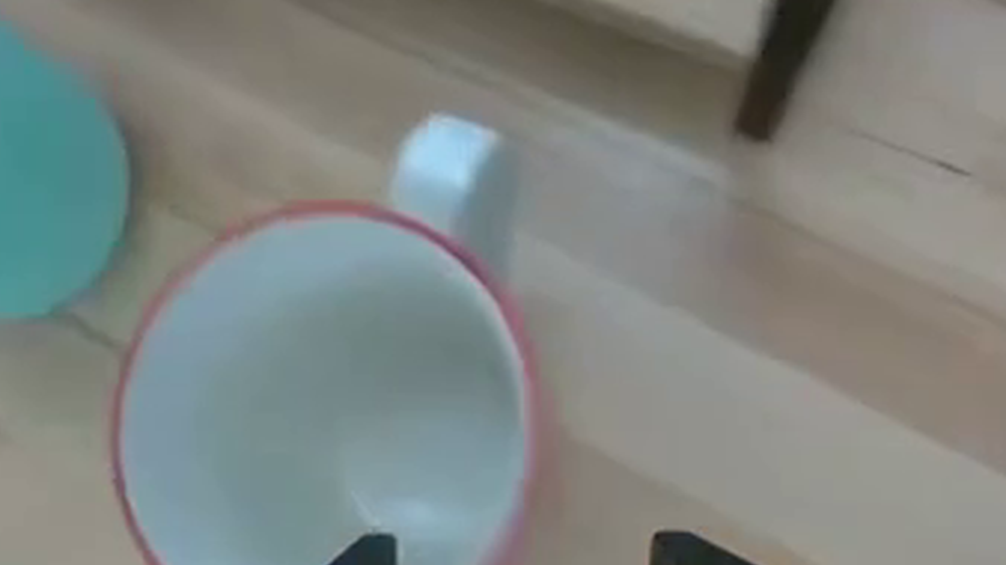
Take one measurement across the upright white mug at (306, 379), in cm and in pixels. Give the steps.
Real size ≈ 8.0 cm
Edges: (120, 379), (534, 379)
Size in the image = 534 − 120 = 414 px
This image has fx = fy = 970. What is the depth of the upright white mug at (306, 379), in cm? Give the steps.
Distance = focal length × real size ÷ size in the image = 970 × 8.0 ÷ 414 = 18.7 cm
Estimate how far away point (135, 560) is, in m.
0.300
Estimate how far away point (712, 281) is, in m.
0.267
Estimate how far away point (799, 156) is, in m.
0.264
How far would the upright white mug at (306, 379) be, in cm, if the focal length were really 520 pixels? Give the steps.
Distance = focal length × real size ÷ size in the image = 520 × 8.0 ÷ 414 = 10.0 cm
